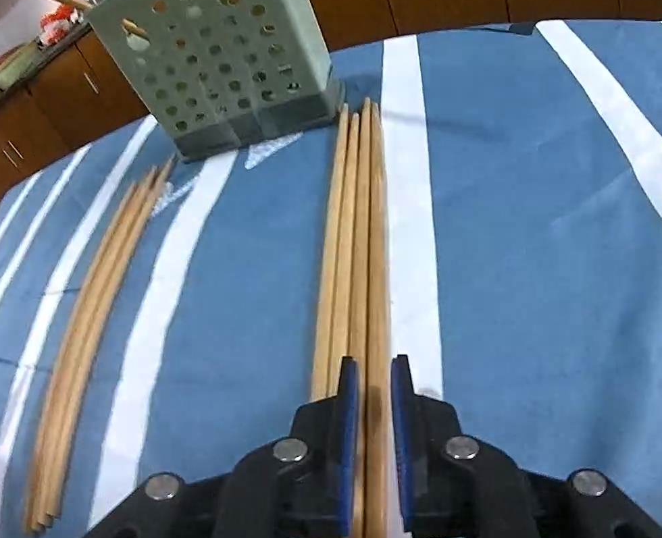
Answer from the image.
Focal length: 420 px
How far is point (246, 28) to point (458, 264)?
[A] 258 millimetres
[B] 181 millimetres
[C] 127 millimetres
[B] 181 millimetres

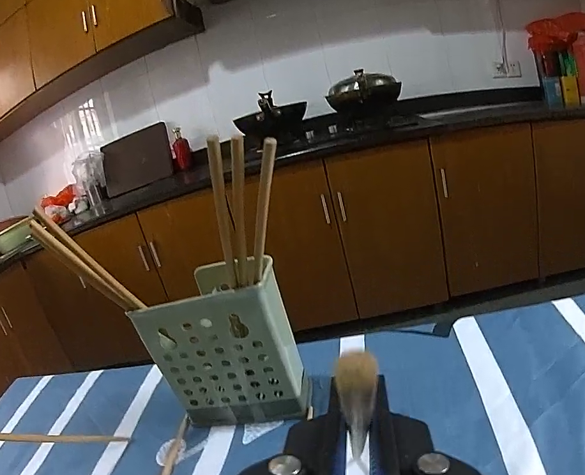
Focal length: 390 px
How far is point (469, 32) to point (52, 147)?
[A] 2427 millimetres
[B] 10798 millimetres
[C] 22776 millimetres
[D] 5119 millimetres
[A] 2427 millimetres

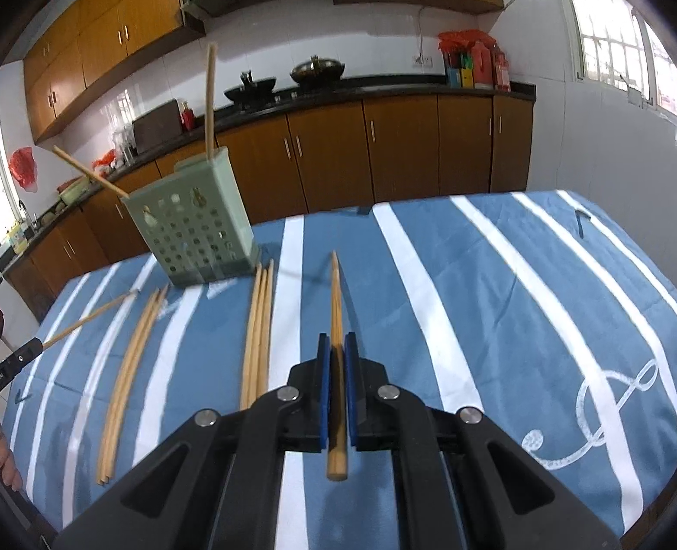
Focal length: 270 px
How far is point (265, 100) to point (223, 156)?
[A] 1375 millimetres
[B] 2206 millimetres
[A] 1375 millimetres

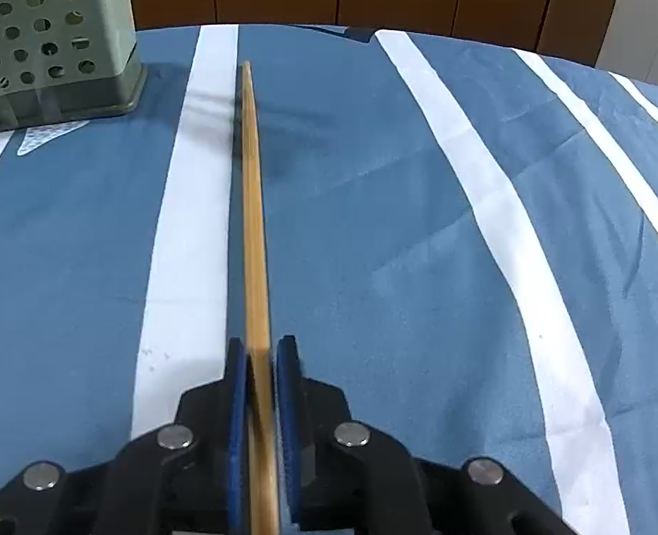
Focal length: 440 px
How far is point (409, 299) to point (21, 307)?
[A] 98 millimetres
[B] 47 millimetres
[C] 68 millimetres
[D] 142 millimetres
[D] 142 millimetres

